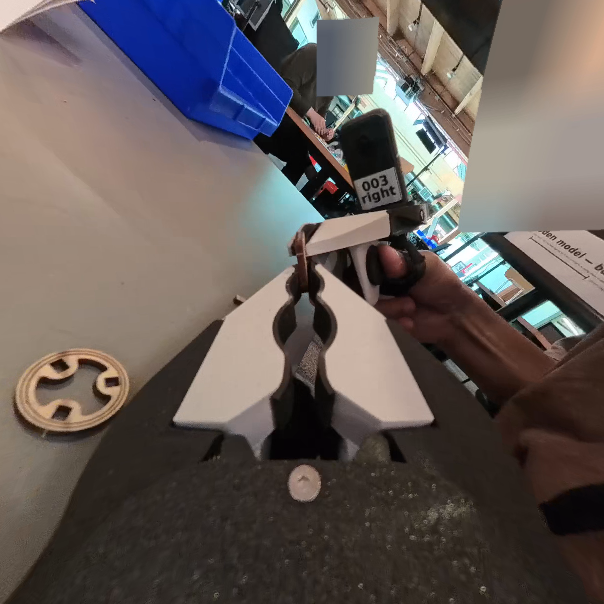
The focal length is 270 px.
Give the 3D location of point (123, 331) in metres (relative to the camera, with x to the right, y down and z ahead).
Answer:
(-0.067, 0.011, 0.103)

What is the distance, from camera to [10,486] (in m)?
0.063

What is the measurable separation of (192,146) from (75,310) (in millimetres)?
232

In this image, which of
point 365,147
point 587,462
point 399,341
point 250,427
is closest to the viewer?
point 250,427

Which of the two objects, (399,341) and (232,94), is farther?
(232,94)

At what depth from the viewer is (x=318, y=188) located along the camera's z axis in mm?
1569

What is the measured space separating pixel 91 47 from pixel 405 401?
376 mm

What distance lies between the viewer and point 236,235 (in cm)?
21.4

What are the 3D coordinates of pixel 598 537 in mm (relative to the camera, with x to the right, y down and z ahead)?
(133, 106, 118)

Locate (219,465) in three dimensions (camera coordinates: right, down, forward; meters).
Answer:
(-0.016, 0.032, 0.053)

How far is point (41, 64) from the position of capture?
0.173 meters

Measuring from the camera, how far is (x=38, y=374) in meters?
0.075

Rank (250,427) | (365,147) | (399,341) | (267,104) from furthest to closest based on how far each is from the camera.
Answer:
(267,104)
(365,147)
(399,341)
(250,427)

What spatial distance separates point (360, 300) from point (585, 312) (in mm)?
382

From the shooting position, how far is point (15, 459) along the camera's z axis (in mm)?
66

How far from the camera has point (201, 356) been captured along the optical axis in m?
0.082

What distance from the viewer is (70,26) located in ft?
0.784

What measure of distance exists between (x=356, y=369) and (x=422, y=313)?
0.167 metres

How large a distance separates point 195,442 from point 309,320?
154mm

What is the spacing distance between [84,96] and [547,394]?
0.374 metres

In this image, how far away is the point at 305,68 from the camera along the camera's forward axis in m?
1.619

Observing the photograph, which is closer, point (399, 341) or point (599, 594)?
point (399, 341)
